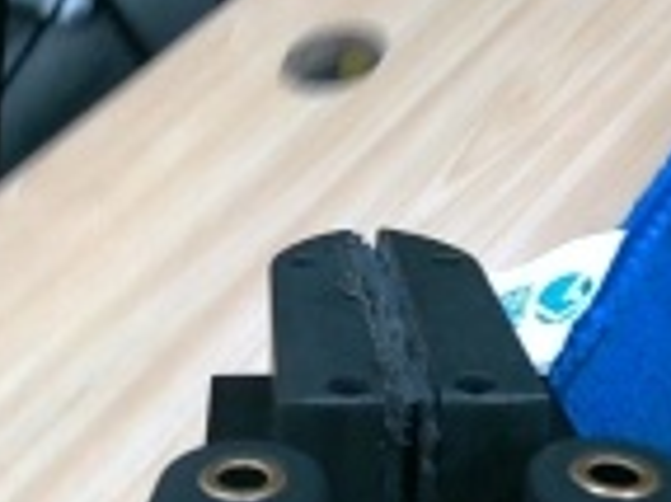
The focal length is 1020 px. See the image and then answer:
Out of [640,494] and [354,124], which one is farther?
[354,124]

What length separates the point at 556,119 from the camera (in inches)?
17.12

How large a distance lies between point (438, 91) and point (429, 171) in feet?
0.17

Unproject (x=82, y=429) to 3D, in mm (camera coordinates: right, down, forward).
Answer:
(-92, 65, 361)

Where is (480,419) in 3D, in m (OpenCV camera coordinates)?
(0.012, 0.014, 0.082)

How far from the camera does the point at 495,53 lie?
1.557ft

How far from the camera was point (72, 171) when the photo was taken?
472mm

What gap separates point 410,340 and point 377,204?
323mm

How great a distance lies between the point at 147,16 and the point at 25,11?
238 mm

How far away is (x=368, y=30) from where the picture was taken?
0.51 m

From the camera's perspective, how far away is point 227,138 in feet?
1.53

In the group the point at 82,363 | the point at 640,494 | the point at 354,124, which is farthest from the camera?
the point at 354,124

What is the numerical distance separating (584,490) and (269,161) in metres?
0.38

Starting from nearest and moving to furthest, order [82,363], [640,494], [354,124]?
1. [640,494]
2. [82,363]
3. [354,124]

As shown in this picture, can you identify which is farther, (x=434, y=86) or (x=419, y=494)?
(x=434, y=86)

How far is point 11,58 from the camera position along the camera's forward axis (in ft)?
5.90

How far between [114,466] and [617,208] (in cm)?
20.8

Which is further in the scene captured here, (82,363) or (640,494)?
(82,363)

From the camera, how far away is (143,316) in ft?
1.30

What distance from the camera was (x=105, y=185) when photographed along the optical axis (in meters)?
0.46

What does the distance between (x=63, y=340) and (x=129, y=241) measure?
0.180 feet

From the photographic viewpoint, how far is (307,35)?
514mm

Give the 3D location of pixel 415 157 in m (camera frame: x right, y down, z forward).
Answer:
(0.033, -0.038, 0.434)
